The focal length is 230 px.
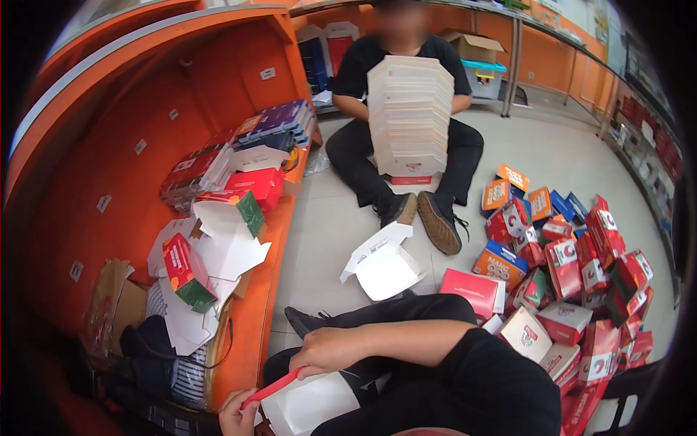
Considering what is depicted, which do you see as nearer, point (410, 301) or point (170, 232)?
point (410, 301)

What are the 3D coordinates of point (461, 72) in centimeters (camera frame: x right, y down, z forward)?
(46.8, -63.7, 68.1)

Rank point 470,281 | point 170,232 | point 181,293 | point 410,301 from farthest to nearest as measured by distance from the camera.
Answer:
point 170,232 > point 470,281 > point 410,301 > point 181,293

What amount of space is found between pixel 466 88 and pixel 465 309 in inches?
33.98

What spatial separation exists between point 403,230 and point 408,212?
12.5 centimetres

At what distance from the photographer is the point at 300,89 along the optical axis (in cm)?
96.5

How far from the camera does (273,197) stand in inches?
23.39

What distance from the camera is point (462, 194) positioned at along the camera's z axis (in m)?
0.834

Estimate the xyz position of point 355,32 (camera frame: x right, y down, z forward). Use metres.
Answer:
(0.056, -1.494, 1.250)

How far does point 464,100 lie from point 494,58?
28.12 inches

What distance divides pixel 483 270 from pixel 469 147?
19.75 inches

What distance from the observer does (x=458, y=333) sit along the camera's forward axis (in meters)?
0.293

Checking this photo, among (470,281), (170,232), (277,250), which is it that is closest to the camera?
(470,281)

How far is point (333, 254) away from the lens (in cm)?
84.5

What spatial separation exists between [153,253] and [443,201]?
121.7 centimetres

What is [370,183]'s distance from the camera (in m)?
0.898

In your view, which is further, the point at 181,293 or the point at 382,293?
the point at 382,293

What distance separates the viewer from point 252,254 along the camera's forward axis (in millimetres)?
511

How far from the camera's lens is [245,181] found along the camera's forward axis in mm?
590

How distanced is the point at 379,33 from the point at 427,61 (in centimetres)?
28.5

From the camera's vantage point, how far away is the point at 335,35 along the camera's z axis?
1.301 metres

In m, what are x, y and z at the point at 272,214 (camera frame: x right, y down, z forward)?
(-0.259, -0.038, 0.736)

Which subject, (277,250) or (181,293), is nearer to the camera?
(181,293)
